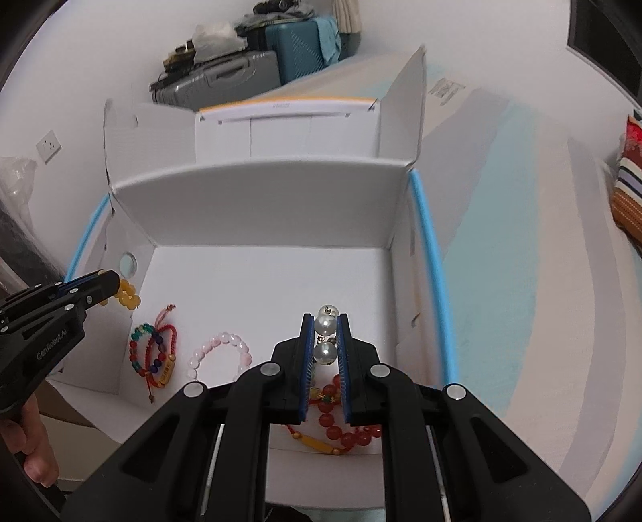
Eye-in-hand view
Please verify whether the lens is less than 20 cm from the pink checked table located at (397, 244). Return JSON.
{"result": null}
